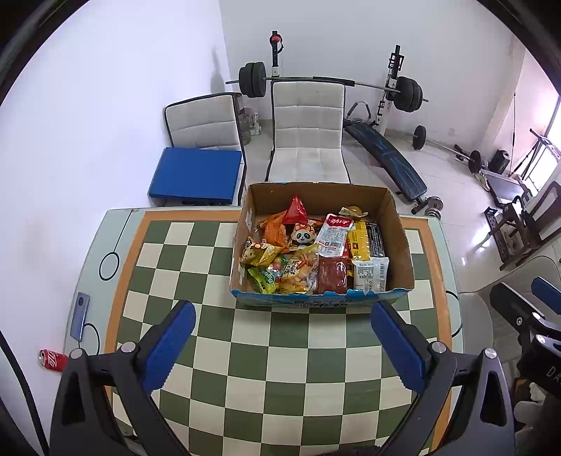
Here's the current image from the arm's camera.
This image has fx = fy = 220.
**Question:** Say the depth of the spot at pixel (248,315).
A. 149.8 in B. 16.8 in C. 34.8 in D. 72.2 in
**Answer:** B. 16.8 in

**Question:** Identify whichever of the spot at pixel (223,209) and the spot at pixel (206,189) lies farther from the camera.
A. the spot at pixel (206,189) B. the spot at pixel (223,209)
**Answer:** A. the spot at pixel (206,189)

**Question:** Could you work out the distance between the spot at pixel (384,267) and the spot at pixel (248,315)?
A. 2.6 in B. 1.2 in C. 5.5 in D. 11.7 in
**Answer:** D. 11.7 in

**Question:** Calculate the distance from the spot at pixel (223,209) to the spot at pixel (206,189).
A. 16.1 in B. 40.0 in C. 25.3 in D. 10.2 in
**Answer:** A. 16.1 in

